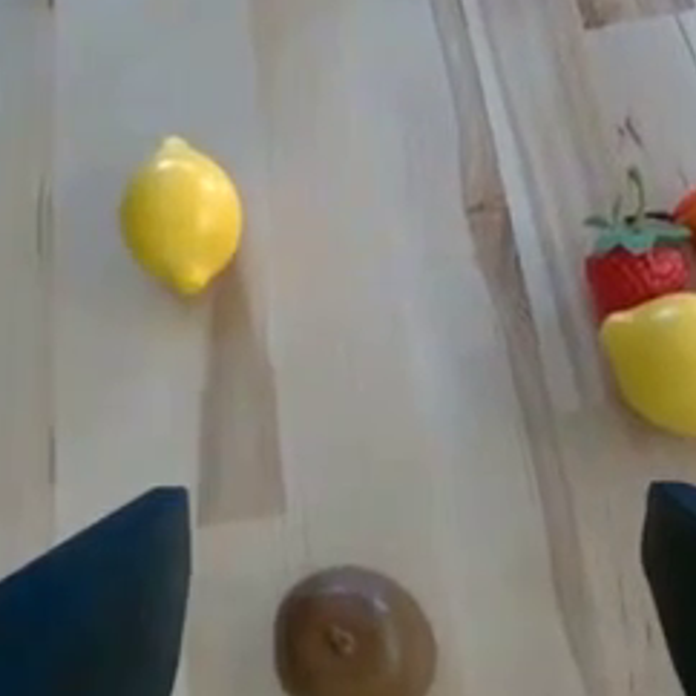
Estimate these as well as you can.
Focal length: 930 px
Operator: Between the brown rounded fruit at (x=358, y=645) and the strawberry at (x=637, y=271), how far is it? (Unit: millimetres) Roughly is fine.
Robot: approx 145 mm
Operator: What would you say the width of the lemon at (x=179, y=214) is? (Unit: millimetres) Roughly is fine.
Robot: About 46 mm, judging by the image.
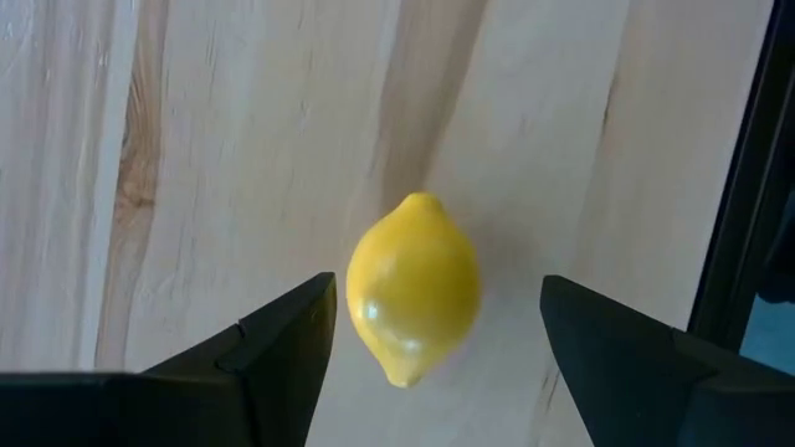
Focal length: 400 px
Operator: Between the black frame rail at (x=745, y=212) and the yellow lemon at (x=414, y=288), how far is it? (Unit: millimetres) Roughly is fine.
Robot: approx 135 mm
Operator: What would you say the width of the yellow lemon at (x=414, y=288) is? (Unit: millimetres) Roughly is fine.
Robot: About 45 mm, judging by the image.
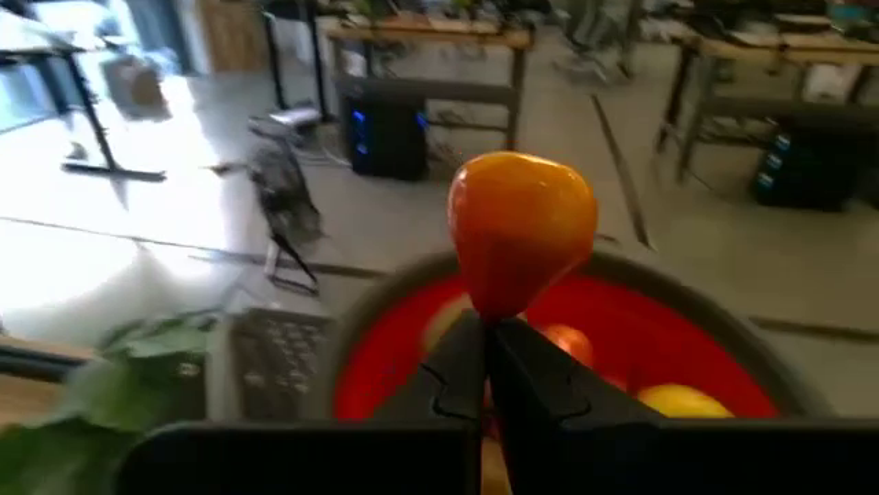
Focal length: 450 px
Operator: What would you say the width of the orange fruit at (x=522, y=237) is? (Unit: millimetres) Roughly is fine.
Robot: About 30 mm, judging by the image.
